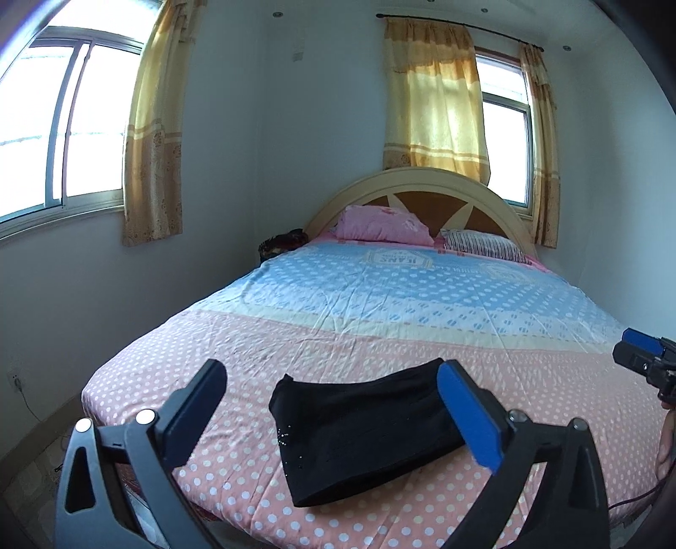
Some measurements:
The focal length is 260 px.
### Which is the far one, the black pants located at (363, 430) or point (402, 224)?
Point (402, 224) sits farther back.

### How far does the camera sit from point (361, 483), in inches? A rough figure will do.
Estimated at 8 inches.

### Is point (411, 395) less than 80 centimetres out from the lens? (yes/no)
Yes.

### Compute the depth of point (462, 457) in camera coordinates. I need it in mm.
The camera is 249 millimetres from point (462, 457).

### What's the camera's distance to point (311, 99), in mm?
I'd say 1744 millimetres.

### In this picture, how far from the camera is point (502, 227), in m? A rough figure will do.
1.64 metres.

